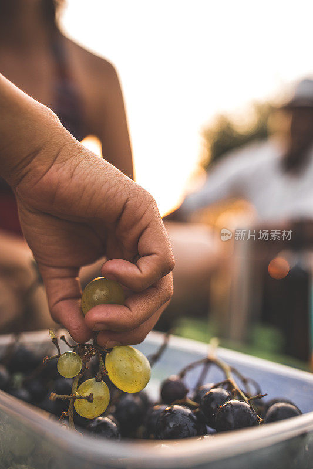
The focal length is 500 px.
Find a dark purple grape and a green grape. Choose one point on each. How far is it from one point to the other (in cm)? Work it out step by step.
Dark purple grape: pixel (235, 416), depth ≈ 21.7 cm
Green grape: pixel (128, 369), depth ≈ 21.7 cm
Offset across the image ≈ 5.1 cm
Depth offset = 21.7 - 21.7 = 0.0 cm
Distance = √(offset across the image² + depth offset²) = √(5.1² + 0.0²) = 5.1 cm
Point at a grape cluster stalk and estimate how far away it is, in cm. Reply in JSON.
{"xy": [84, 357], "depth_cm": 21.5}
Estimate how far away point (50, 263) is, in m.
0.27
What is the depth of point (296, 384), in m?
0.27
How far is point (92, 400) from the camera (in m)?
0.20
